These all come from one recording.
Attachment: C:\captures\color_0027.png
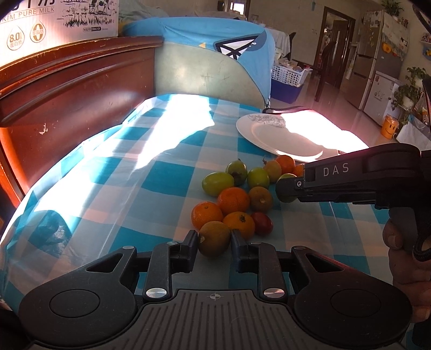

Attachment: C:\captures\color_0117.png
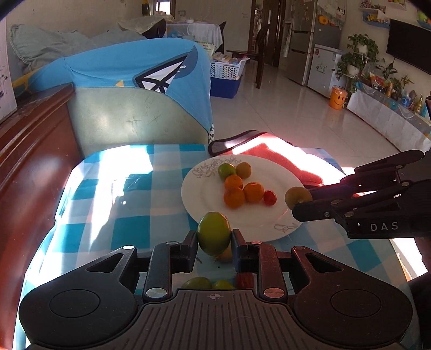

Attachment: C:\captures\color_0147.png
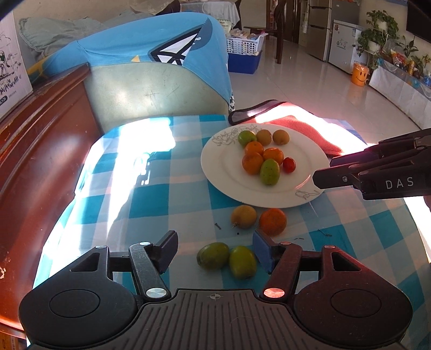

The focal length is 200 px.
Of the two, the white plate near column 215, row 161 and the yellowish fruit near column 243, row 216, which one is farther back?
The white plate.
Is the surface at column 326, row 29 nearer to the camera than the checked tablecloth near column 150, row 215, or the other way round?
The checked tablecloth near column 150, row 215.
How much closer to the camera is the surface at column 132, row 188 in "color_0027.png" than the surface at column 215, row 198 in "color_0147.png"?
0.042 meters.
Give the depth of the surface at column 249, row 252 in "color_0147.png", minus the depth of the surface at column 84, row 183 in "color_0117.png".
-0.143 meters.
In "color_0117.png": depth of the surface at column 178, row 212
About 0.294 meters.
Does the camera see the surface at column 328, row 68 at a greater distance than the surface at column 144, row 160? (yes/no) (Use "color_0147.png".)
Yes.
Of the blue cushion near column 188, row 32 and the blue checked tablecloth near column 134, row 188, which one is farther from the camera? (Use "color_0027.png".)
The blue cushion.
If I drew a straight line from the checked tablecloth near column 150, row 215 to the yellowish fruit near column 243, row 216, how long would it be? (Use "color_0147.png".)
About 0.120 meters.
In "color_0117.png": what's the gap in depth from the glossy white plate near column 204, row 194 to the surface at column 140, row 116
About 0.071 meters.
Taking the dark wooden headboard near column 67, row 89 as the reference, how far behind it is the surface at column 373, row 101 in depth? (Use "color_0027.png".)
About 1.845 meters.
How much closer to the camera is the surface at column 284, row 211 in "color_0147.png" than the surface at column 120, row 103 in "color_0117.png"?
0.109 meters.
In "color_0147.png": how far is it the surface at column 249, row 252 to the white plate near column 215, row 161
About 0.158 meters.
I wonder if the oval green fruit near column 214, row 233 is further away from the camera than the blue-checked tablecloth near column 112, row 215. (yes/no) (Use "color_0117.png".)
No.
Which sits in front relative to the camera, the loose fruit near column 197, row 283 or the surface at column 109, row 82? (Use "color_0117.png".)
The loose fruit near column 197, row 283.
